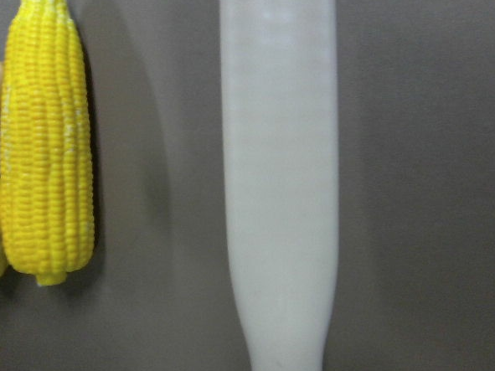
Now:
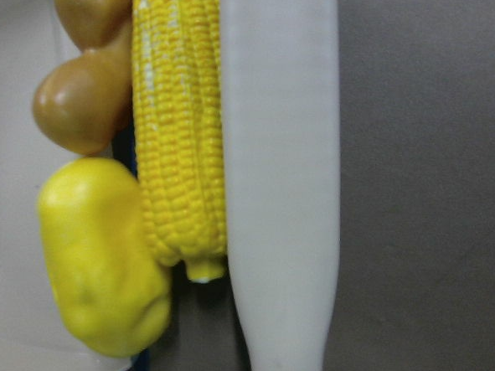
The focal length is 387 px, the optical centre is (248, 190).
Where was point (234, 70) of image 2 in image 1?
moved
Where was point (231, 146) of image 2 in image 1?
moved
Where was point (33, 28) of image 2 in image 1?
out of view
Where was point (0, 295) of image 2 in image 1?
out of view
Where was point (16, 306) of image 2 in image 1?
out of view
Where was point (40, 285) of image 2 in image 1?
out of view
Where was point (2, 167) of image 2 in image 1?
out of view
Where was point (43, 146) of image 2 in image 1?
out of view
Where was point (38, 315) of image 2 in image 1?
out of view
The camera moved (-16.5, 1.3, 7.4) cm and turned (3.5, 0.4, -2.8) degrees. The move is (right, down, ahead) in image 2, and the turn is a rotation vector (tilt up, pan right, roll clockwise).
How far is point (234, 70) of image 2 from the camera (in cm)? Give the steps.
Same point in image 1: it moved, so can't triangulate
Depth ≈ 12.2 cm
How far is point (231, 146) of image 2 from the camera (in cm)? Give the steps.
Same point in image 1: it moved, so can't triangulate
Depth ≈ 12.5 cm
